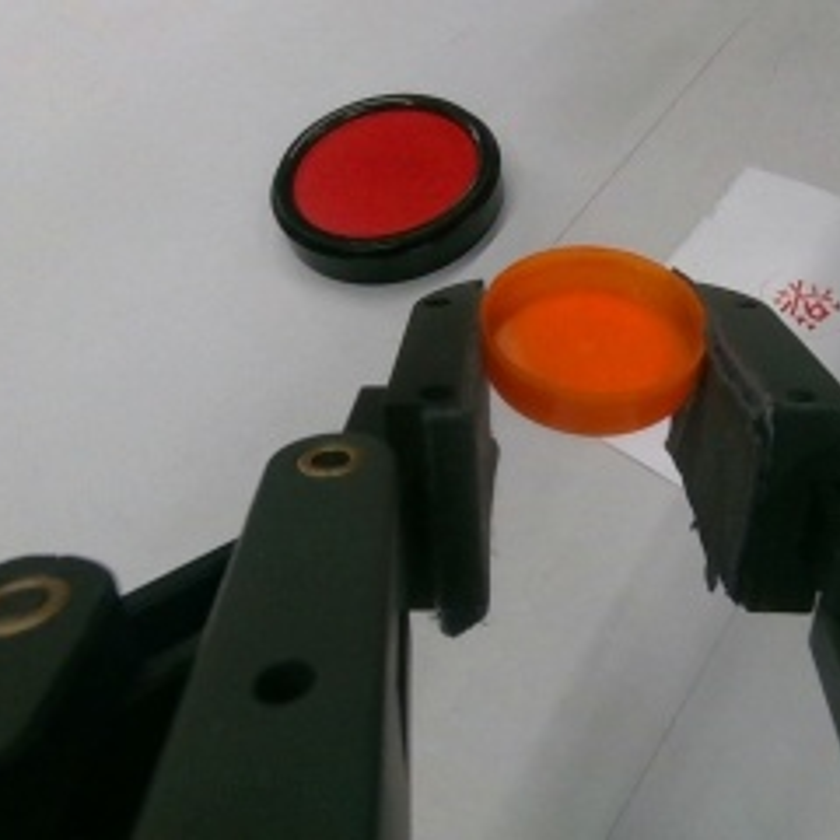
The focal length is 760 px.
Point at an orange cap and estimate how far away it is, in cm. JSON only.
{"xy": [593, 334], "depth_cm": 8.5}
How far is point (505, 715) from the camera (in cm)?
15.5
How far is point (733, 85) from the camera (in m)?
0.250
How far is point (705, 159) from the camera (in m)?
0.233
